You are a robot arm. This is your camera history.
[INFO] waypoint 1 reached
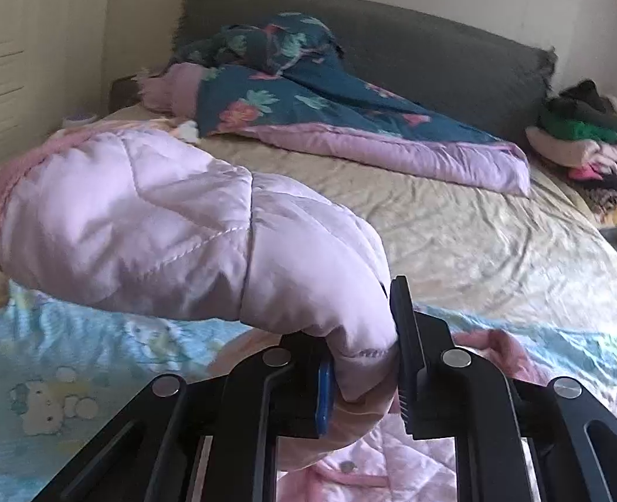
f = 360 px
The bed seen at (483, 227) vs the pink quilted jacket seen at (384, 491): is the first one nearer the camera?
No.
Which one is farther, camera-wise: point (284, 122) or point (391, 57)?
Between point (284, 122) and point (391, 57), the greater distance from the camera belongs to point (391, 57).
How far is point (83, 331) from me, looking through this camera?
Point (83, 331) appears at a camera distance of 430 mm.
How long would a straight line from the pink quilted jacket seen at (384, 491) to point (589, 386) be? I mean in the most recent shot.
A string stretched from the pink quilted jacket seen at (384, 491) to point (589, 386) would measure 384 mm.
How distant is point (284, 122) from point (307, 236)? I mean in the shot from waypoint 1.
In the real scene, point (307, 236) and point (284, 122) are separated by 1112 mm, point to point.
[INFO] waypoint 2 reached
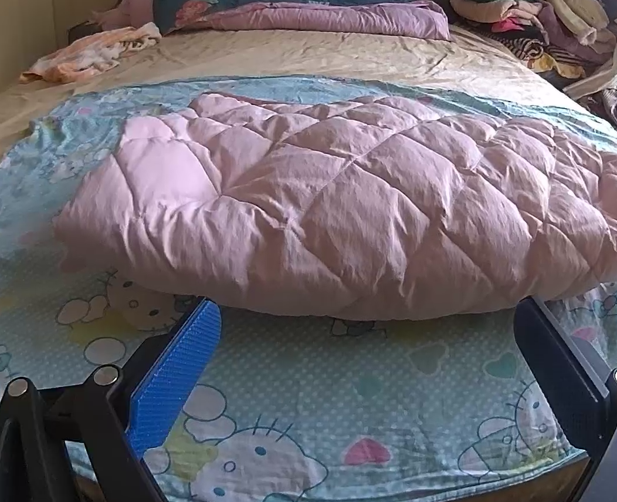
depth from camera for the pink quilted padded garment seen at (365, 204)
The pink quilted padded garment seen at (365, 204) sits 229 mm from the camera.
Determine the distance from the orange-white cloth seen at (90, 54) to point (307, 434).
From the orange-white cloth seen at (90, 54) to point (307, 434) it is 1188 mm.
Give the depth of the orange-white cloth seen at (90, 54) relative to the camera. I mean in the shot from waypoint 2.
The depth of the orange-white cloth seen at (90, 54) is 867 mm.
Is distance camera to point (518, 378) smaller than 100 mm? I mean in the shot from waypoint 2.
No.
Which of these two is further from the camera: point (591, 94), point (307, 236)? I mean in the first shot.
When point (591, 94) and point (307, 236) are compared by camera distance, the farther is point (591, 94).
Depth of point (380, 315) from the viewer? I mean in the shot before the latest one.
Looking through the camera, point (380, 315) is about 84 mm away.
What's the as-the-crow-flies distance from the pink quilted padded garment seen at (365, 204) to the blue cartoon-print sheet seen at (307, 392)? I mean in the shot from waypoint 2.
Straight-line distance, the pink quilted padded garment seen at (365, 204) to the blue cartoon-print sheet seen at (307, 392): 140 mm.
